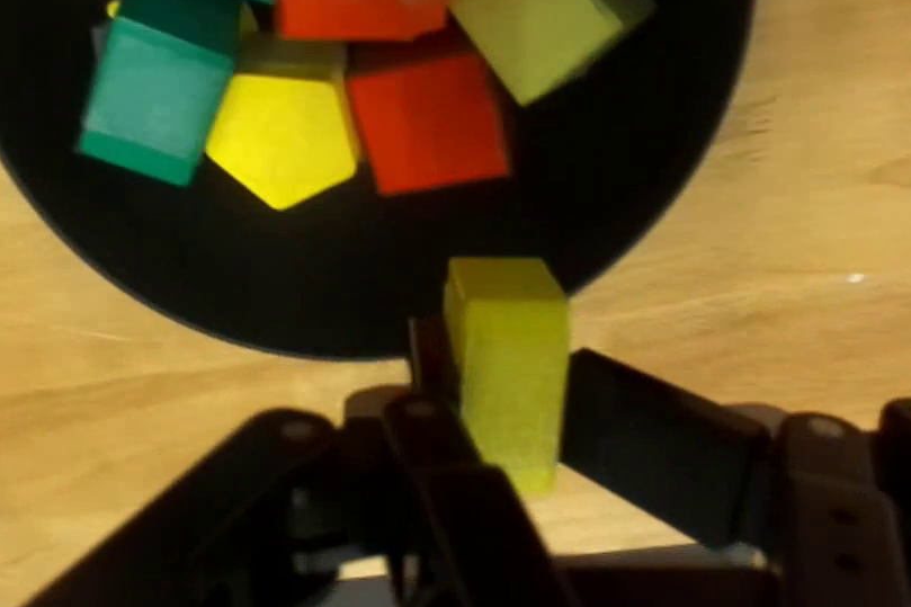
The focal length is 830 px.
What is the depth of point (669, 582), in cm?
9.2
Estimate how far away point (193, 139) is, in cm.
19.1
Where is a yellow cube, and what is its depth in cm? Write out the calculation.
Position in the image: (514, 359)
Opposite edges: (457, 377), (566, 377)
Apparent size = 566 - 457 = 109 px
True size: about 1.9 cm
Depth = focal length * true size / apparent size = 830 * 1.9 / 109 = 14.5 cm
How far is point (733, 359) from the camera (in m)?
0.316
